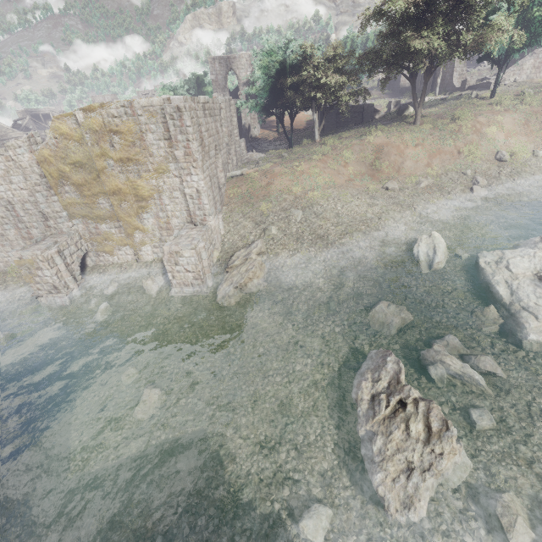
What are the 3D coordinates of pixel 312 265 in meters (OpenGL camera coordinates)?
(2.51, 0.34, -16.55)

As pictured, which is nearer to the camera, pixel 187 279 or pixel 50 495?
pixel 50 495

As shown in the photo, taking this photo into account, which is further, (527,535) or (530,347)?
(530,347)

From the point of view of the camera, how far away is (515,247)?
14969 mm

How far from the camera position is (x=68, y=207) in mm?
17594

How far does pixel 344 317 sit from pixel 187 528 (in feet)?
31.4

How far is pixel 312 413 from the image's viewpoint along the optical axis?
390 inches

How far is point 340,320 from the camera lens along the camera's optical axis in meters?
13.2

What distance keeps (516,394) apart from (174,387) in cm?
1302

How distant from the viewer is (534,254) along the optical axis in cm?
1362

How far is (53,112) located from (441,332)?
99.6m

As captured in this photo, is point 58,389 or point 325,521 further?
point 58,389

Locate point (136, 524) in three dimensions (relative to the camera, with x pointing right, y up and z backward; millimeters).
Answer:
(-4024, -7604, -8125)

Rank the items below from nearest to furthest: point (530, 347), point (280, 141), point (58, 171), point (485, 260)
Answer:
1. point (530, 347)
2. point (485, 260)
3. point (58, 171)
4. point (280, 141)

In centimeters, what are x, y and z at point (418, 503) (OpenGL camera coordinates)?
(369, -580, -676)

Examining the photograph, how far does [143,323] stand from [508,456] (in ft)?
53.3

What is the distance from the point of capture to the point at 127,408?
11.5 m

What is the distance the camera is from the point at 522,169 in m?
22.4

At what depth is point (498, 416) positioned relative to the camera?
895cm

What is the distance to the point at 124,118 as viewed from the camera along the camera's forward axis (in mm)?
14906

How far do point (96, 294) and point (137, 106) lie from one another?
1171cm

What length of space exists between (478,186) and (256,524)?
25.4 metres

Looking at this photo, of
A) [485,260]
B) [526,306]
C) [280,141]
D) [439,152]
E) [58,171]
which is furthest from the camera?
[280,141]
